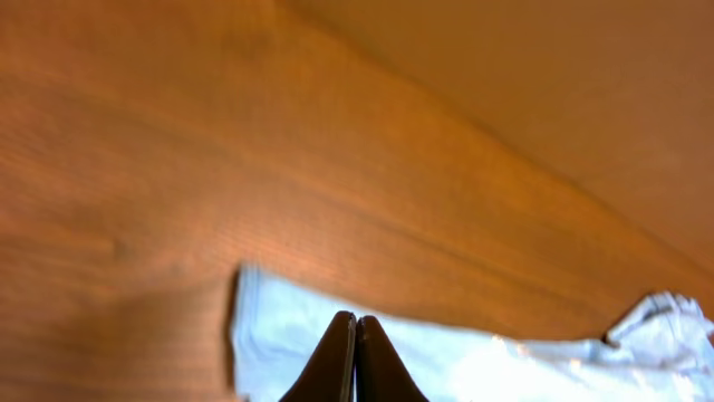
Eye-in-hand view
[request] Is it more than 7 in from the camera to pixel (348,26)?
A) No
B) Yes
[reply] B)
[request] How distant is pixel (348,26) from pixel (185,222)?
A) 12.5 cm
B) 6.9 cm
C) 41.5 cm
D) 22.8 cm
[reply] D)
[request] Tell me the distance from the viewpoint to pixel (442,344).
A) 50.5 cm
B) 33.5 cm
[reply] B)
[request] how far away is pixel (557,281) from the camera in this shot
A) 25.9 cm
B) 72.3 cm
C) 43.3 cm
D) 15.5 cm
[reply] C)
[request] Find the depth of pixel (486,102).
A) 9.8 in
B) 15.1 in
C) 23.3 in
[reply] B)
